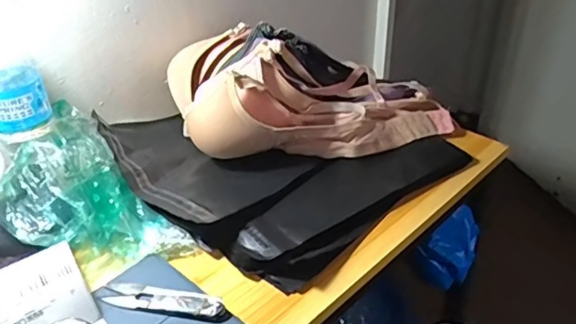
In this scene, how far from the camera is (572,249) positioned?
1.506 m

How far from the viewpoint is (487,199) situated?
160.5cm

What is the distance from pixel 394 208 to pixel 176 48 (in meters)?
0.367

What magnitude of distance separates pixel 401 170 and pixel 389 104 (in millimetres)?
119

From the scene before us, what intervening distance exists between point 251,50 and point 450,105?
1.443 m

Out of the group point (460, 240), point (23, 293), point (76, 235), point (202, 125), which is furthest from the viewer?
point (460, 240)

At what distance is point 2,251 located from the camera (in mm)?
505

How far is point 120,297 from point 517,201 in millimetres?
1387

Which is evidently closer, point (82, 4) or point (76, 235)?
point (76, 235)

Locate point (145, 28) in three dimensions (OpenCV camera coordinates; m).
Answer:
(-0.186, -0.174, 0.674)

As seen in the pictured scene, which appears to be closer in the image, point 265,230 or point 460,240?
point 265,230

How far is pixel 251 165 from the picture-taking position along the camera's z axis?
628 millimetres

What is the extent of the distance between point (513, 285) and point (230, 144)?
1369mm

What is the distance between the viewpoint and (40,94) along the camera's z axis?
0.551 metres

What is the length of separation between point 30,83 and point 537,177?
156.2 centimetres

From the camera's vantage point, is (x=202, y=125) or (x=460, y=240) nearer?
(x=202, y=125)

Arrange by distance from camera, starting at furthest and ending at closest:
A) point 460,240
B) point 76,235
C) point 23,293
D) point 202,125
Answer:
point 460,240 > point 202,125 > point 76,235 > point 23,293

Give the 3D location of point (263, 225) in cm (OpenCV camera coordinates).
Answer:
(-2.6, 6.7, 54.8)

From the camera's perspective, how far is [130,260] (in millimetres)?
530

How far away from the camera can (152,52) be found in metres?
0.694

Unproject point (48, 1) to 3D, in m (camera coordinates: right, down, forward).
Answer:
(-0.271, -0.182, 0.589)

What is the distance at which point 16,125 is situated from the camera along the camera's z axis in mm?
553

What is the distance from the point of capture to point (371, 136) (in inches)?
25.37
